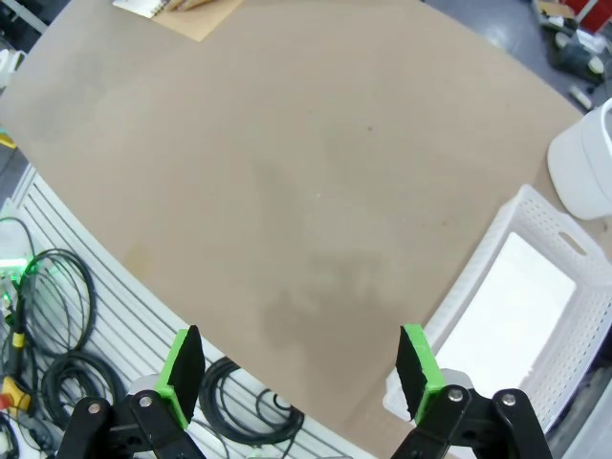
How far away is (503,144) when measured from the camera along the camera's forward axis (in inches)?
16.23

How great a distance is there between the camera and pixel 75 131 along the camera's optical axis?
18.88 inches

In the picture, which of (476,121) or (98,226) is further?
(98,226)

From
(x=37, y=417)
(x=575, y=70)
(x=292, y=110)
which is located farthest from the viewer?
(x=575, y=70)

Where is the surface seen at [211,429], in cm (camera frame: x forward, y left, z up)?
(54.3, 17.1, -34.5)

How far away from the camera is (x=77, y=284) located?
597 millimetres

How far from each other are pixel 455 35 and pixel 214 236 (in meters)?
0.46

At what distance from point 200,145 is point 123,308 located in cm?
35.3

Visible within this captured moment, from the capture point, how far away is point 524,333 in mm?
383

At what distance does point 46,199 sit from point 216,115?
50.3 cm

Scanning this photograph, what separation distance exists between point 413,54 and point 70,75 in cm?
60.5

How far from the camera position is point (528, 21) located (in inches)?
51.85

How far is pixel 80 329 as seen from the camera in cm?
58.8

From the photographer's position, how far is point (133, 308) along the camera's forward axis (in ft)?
1.91

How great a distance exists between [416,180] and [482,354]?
0.782 feet

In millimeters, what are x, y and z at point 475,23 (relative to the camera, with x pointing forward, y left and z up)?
(1340, -829, 1051)

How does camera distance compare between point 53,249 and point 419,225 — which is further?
point 53,249

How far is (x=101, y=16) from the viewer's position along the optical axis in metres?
0.51

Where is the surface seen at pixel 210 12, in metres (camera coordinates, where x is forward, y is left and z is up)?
(0.477, 0.159, 0.371)

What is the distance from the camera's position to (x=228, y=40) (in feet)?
1.53

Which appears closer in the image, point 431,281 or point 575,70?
point 431,281

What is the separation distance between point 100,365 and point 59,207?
1.147 feet

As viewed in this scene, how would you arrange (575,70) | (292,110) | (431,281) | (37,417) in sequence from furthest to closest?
1. (575,70)
2. (37,417)
3. (292,110)
4. (431,281)
